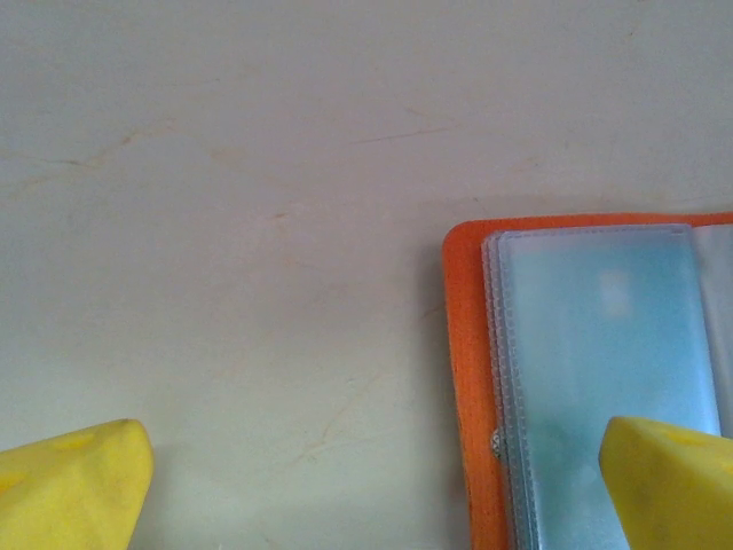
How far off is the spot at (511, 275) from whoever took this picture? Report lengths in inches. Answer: About 4.0in from the camera.
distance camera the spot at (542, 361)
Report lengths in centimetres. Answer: 10.2cm.
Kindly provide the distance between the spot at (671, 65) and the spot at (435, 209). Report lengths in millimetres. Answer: Around 86mm.
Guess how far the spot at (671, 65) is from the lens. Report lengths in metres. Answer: Roughly 0.132m.
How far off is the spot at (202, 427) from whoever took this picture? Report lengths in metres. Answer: Its depth is about 0.107m.
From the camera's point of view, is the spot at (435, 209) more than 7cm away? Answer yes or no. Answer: Yes.
